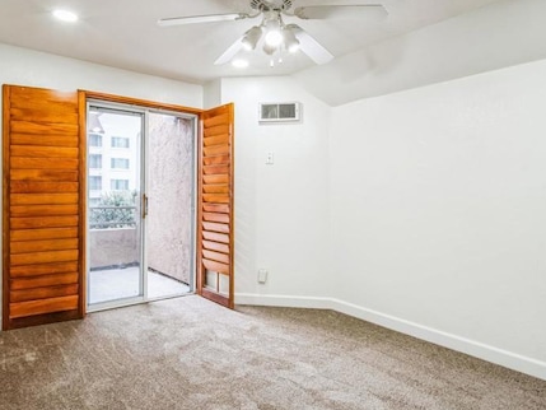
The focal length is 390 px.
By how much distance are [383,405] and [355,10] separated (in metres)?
2.16

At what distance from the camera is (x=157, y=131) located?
5.67 m

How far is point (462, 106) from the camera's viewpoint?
3062 mm

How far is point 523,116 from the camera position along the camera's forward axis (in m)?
2.72

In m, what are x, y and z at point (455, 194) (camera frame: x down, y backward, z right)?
(-0.08, -3.10, 1.42)

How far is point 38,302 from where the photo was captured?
3.40 metres

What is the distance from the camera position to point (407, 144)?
11.3 ft

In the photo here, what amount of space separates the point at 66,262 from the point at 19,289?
427 millimetres

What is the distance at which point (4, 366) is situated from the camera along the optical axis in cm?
257

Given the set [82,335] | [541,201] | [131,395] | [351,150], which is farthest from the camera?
[351,150]

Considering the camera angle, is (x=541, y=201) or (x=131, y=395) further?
(x=541, y=201)

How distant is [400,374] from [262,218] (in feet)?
6.91

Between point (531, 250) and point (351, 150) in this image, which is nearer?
point (531, 250)

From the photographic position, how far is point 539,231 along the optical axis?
262cm

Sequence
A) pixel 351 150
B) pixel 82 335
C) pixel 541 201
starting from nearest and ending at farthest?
pixel 541 201, pixel 82 335, pixel 351 150

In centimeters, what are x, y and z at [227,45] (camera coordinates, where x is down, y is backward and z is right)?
(-131, -330, -38)

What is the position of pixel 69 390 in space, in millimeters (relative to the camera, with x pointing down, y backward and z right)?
(1113, -2268, -1223)

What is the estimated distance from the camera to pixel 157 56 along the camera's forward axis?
3.58m

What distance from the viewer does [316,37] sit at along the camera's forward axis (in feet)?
10.2

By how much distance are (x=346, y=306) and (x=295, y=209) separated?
3.66 feet

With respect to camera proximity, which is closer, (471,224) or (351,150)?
(471,224)

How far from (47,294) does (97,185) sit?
1482 mm

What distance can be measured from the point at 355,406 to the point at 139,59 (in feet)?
11.0
